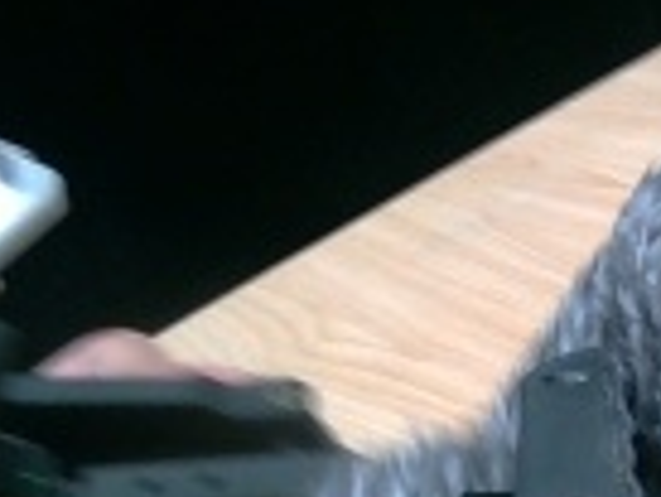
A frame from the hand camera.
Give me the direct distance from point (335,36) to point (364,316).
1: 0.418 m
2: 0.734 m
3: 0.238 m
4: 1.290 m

2

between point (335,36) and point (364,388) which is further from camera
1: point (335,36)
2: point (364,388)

1

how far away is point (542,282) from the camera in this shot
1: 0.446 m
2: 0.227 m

1

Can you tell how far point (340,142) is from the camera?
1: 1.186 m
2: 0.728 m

1

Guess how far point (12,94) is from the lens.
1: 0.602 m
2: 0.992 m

2

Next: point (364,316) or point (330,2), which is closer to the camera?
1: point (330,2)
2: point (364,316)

2

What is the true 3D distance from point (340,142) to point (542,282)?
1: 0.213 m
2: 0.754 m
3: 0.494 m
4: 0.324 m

2

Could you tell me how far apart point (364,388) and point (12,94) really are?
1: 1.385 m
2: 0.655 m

2

